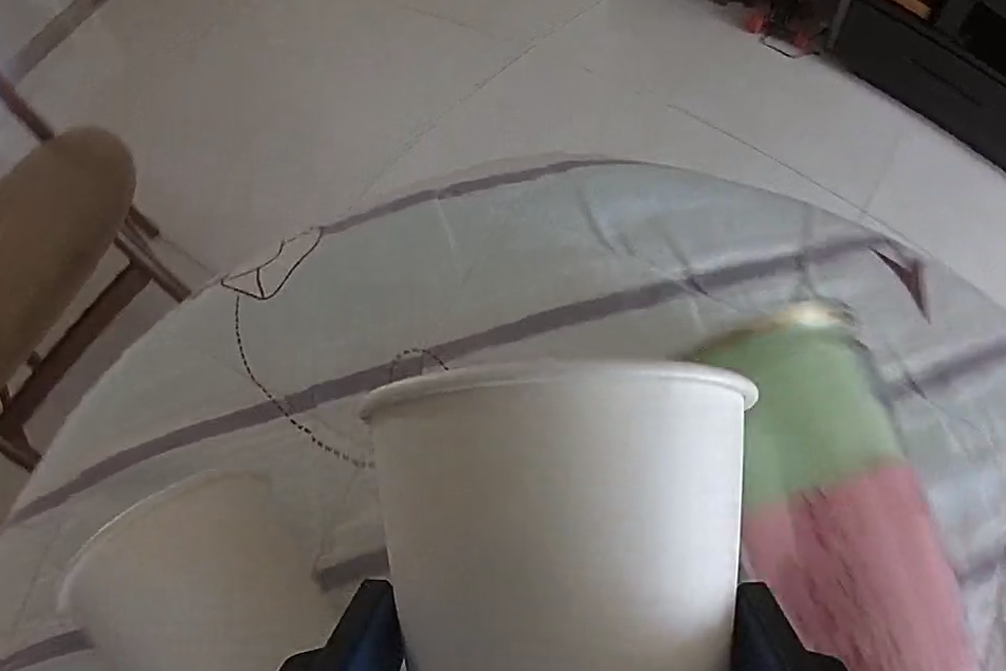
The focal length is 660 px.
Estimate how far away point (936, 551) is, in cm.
13.6
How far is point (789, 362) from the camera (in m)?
0.146
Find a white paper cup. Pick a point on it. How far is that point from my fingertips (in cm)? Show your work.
Where the fingertips would meet: at (565, 612), depth: about 12.9 cm
White paper cup: at (563, 507), depth: about 8.8 cm
Forward = object depth - fingertip depth = 8.8 - 12.9 = -4.1 cm
Right of the fingertips: about -0.1 cm
Down from the fingertips: about -2.6 cm
Distance = sqrt(forward^2 + right^2 + down^2) = sqrt((-4.1)^2 + (-0.1)^2 + (-2.6)^2) = 4.9 cm
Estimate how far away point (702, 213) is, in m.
0.231
